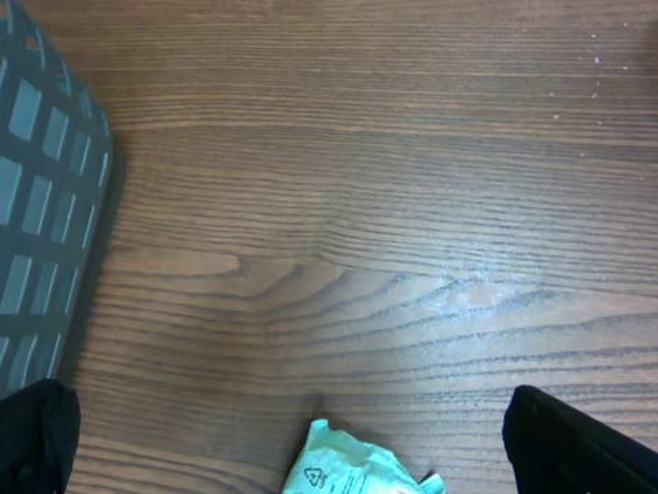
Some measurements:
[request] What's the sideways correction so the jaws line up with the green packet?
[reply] 3 cm right
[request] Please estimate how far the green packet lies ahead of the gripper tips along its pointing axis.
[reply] 9 cm
